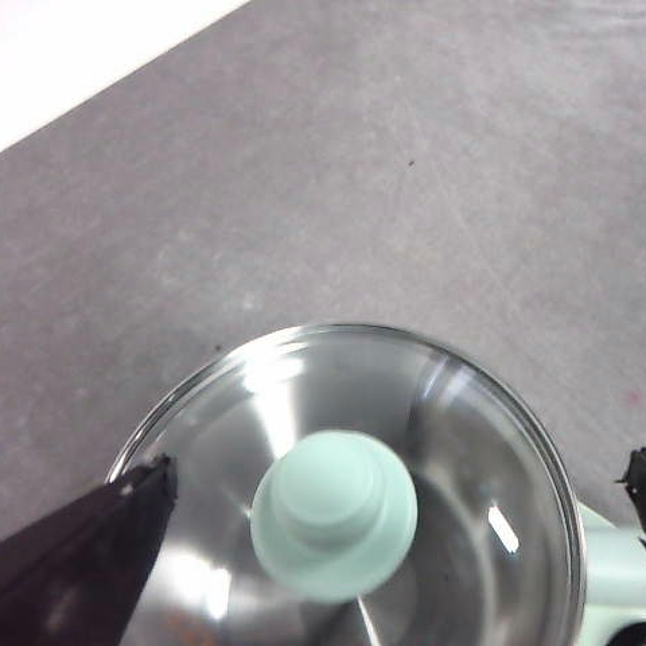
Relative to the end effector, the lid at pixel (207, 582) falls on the left.
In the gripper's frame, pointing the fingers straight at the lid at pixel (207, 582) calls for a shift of 65 mm left and 79 mm down.
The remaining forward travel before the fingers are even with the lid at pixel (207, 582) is 54 mm.
